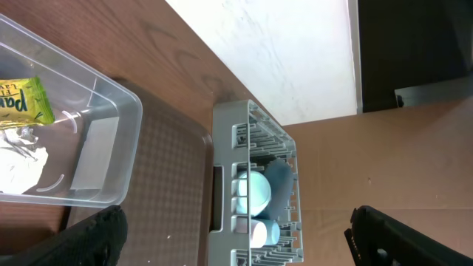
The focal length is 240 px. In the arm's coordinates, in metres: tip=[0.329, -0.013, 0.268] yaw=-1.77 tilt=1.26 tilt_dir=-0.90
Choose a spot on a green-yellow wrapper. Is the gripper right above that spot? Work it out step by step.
Green-yellow wrapper: at (21, 100)
Going straight down, the gripper lands: left of the picture
Gap right in the picture ≈ 0.000 m
Gap up in the picture ≈ 0.107 m
Picture right, in the arm's axes = (cos(yaw), sin(yaw)) = (cos(-1.77), sin(-1.77)) = (-0.198, -0.980)
Picture up, in the arm's axes = (-sin(yaw), cos(yaw)) = (0.980, -0.198)
Move = gap right · picture right + gap up · picture up = 0.000 · (-0.198, -0.980) + 0.107 · (0.980, -0.198) = (0.105, -0.021) m
Target = tip + move = (0.329, -0.013) + (0.105, -0.021) = (0.434, -0.034) m
Length of the move = √(0.105² + (-0.021)²) = 0.107 m
Lined up (within 0.02 m)? 0.107 ≥ 0.02, so no
